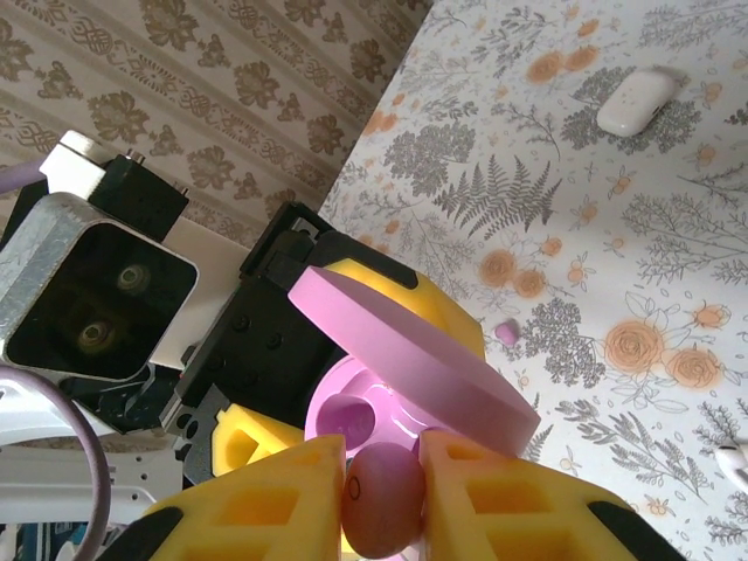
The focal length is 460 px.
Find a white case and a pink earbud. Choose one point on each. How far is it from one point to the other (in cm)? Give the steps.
White case: at (637, 102), depth ≈ 39.2 cm
Pink earbud: at (382, 501), depth ≈ 7.8 cm
Gap in the image plane ≈ 29.6 cm
Depth gap = 39.2 - 7.8 = 31.4 cm
Straight-line distance = √(gap in the image plane² + depth gap²) = √(29.6² + 31.4²) = 43.2 cm
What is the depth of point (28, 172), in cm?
14.4
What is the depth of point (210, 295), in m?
0.17
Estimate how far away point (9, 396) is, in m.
0.25
